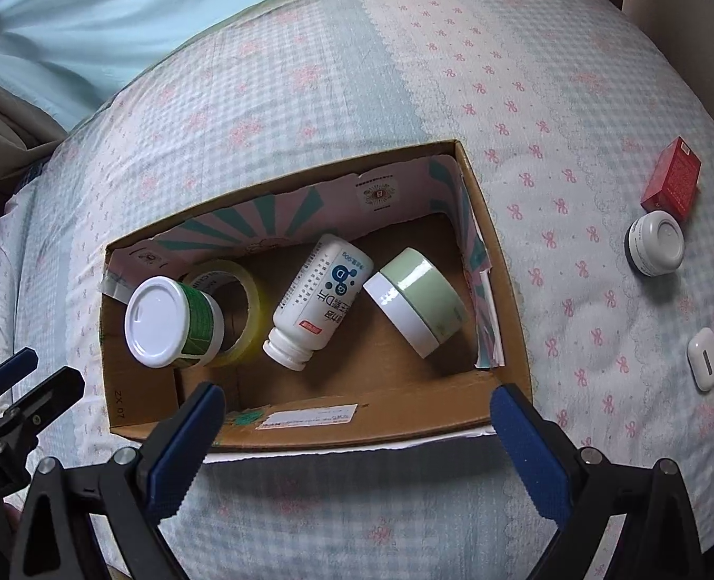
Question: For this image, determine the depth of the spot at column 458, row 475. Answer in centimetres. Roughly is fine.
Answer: 22 centimetres

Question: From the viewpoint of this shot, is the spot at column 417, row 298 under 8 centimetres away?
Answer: nope

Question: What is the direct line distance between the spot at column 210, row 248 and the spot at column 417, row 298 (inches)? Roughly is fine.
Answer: 7 inches

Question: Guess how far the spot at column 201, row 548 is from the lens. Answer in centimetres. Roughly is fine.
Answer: 25 centimetres

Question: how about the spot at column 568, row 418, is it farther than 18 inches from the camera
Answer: nope

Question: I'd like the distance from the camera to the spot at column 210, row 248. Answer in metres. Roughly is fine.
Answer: 0.26 metres

